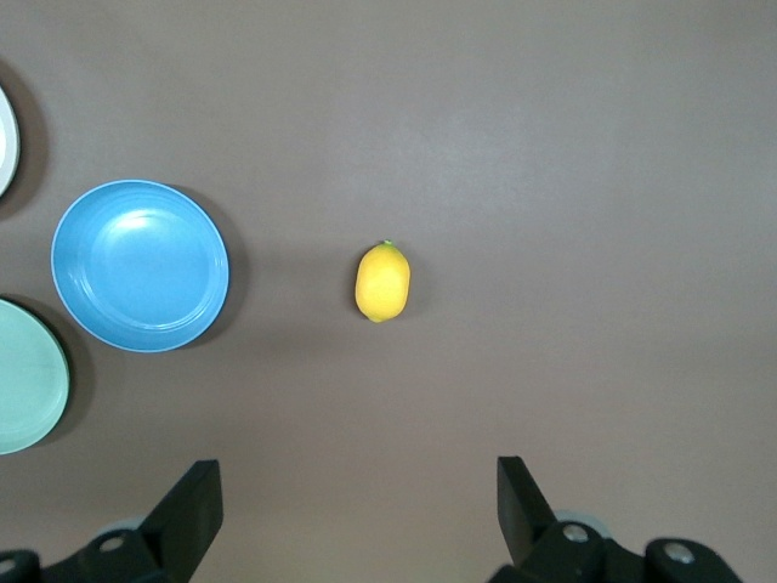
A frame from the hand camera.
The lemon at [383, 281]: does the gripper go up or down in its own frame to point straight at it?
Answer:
It's up in the gripper's frame.
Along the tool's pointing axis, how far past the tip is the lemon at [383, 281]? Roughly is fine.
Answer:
The lemon at [383, 281]: 35cm.
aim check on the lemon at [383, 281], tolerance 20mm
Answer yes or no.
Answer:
no
